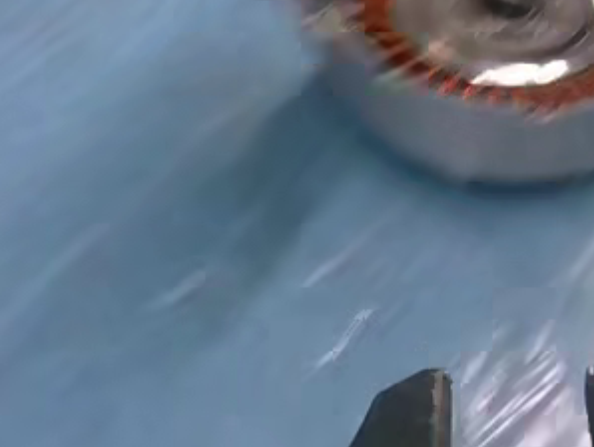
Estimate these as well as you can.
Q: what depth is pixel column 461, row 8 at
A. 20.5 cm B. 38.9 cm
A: A.
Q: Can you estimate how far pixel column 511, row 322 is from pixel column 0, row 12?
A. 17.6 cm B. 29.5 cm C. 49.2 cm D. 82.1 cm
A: A.
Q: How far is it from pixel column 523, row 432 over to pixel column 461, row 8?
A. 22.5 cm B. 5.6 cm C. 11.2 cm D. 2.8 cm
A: C.
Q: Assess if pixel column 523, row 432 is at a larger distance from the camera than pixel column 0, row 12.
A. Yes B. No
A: B.
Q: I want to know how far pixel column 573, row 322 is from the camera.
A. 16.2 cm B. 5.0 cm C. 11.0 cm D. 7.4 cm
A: A.
